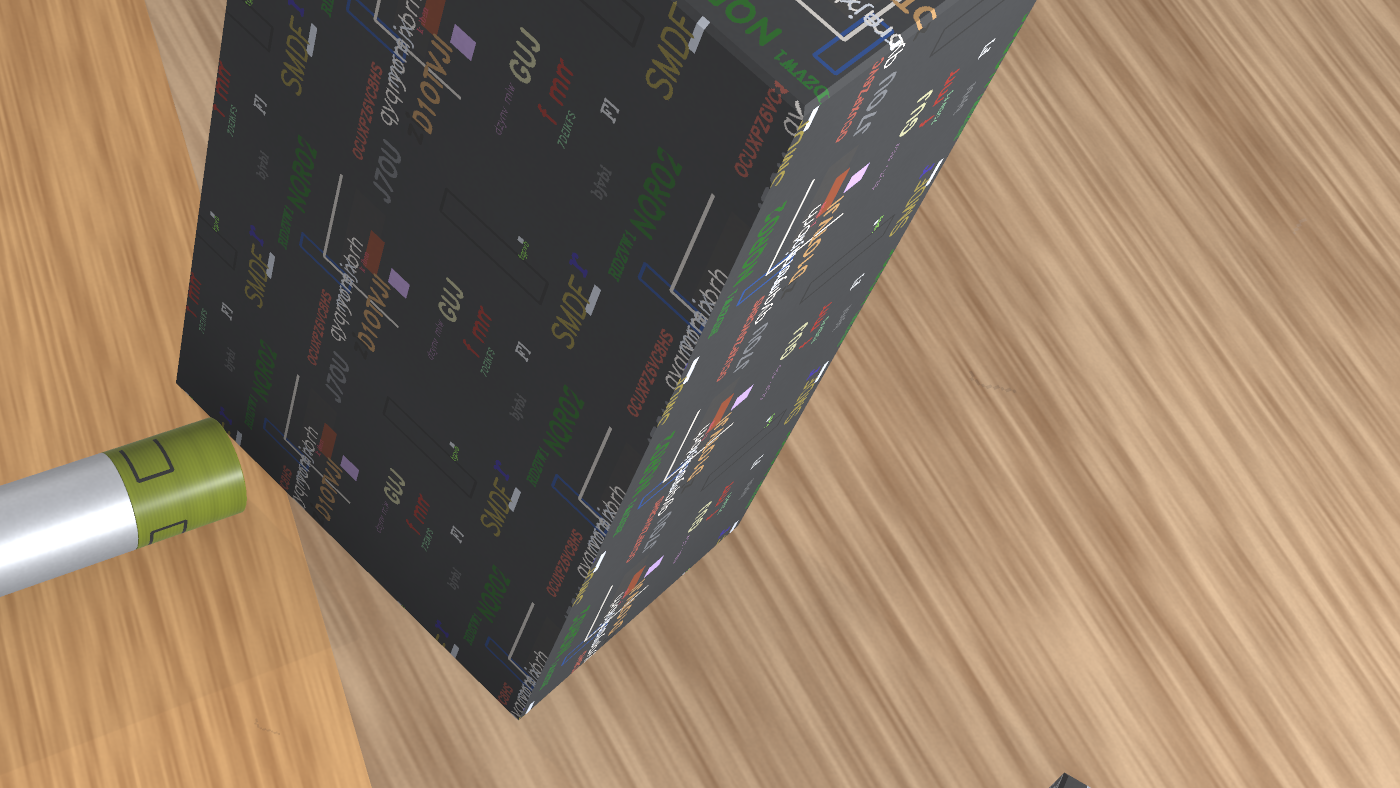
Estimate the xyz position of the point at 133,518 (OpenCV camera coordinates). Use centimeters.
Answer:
(-9.9, 2.2, 39.8)

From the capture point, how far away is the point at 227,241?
1.263ft

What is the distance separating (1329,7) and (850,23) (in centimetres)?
33.2

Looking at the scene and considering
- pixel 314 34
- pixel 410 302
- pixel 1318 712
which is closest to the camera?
pixel 314 34

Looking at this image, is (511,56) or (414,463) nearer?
(511,56)

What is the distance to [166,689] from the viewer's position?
399mm

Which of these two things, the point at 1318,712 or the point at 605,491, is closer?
the point at 605,491

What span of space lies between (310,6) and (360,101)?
0.015 meters

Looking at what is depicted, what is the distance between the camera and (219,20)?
0.481 meters

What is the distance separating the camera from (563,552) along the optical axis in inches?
14.44

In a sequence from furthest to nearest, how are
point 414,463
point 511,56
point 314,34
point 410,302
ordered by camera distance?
1. point 414,463
2. point 410,302
3. point 314,34
4. point 511,56

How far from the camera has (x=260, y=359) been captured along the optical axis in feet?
1.317

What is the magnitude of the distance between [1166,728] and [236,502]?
7.29 inches

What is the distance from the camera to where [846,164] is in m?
0.303

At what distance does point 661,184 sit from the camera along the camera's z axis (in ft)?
0.970

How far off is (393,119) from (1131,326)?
0.223 m

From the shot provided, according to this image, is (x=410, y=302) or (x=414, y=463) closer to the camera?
(x=410, y=302)

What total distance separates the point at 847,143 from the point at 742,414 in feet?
0.275

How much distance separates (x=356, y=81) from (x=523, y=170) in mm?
33

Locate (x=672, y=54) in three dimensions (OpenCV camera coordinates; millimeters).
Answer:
(-3, -42, 280)

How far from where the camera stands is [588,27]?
0.288m

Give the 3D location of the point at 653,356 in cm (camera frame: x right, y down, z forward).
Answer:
(-0.6, -0.5, 31.9)

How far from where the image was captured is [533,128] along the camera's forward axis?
12.12 inches
